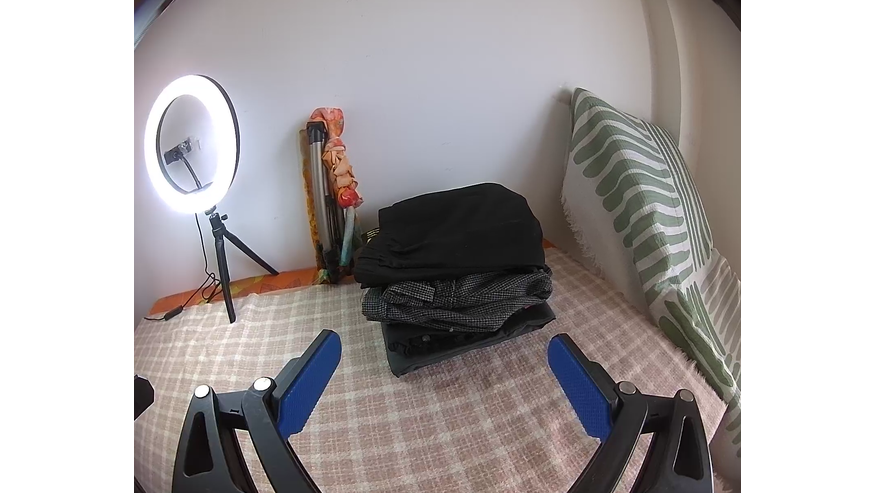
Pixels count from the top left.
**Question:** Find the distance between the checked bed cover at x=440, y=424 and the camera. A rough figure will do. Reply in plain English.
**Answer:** Roughly 22 centimetres from the viewpoint.

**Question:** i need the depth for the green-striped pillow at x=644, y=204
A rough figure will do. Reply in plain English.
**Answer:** Roughly 37 centimetres from the viewpoint.

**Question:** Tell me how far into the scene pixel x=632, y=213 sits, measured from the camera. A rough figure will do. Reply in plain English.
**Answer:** Roughly 40 centimetres from the viewpoint.

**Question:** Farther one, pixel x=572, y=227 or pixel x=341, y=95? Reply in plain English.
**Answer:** Pixel x=572, y=227 is deeper.

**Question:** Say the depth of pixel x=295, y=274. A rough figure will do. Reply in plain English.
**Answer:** It's 49 centimetres away.

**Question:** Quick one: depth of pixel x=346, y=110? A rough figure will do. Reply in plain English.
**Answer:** I'd estimate 39 centimetres.

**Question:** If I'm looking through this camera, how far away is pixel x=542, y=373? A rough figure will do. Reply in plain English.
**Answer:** Maybe 28 centimetres.

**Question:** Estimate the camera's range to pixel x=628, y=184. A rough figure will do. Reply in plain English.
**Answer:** It's roughly 40 centimetres from the lens.

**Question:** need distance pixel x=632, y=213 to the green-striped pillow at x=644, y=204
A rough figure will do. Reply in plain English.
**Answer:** Just about 3 centimetres.

